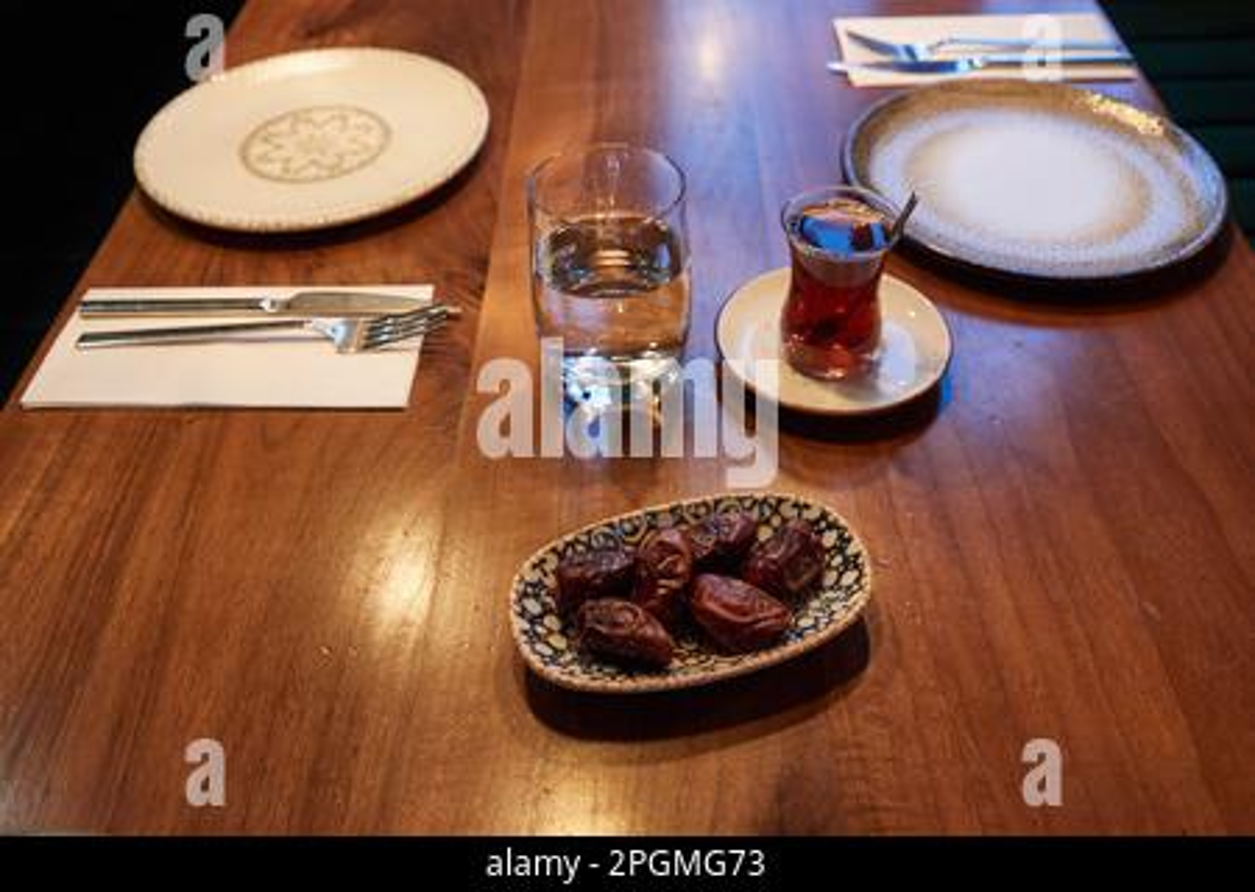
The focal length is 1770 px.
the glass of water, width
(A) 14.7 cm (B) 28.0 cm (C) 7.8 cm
C
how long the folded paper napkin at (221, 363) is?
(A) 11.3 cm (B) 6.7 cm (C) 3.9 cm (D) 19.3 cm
D
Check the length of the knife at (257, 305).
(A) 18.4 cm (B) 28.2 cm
A
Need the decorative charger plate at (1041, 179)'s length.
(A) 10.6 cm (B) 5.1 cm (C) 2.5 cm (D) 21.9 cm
D
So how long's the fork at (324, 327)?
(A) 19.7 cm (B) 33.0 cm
A
